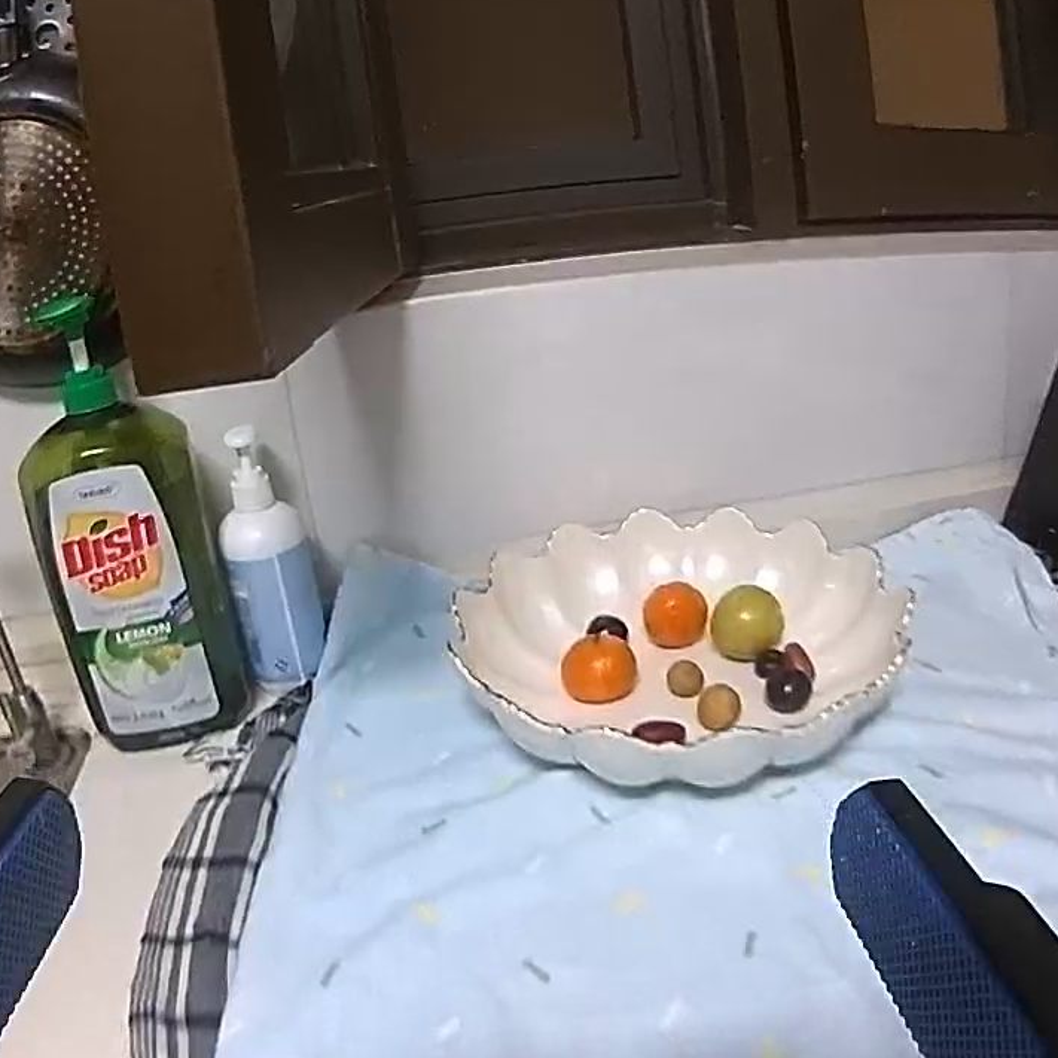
If the robot picked up the light blue towel at <613, 973> and carried it to the pump bottle, would that object end up farther from the camera or closer to it than where it started?
[a] farther
[b] closer
-> a
Going by the photo, to move the pump bottle to where the light blue towel at <613, 973> is, would you go right or left?
[a] right
[b] left
-> a
To be at the light blue towel at <613, 973>, must the green-yellow round fruit at <747, 619> go farther from the camera or closer to it?
[a] farther
[b] closer
-> b
To get the light blue towel at <613, 973> over to the white scalloped bowl at <851, 609>, would it have to go right or left in the image?
[a] left
[b] right
-> b
In this wrist-camera image, is the white scalloped bowl at <851, 609> farther from the camera than the light blue towel at <613, 973> or closer to it?
[a] farther
[b] closer
-> a
Is the pump bottle over 2cm wide?
[a] Yes
[b] No
-> a
The pump bottle is the target. Which way does the green-yellow round fruit at <747, 619> have to move in the image to reach it, right or left?
[a] right
[b] left
-> b
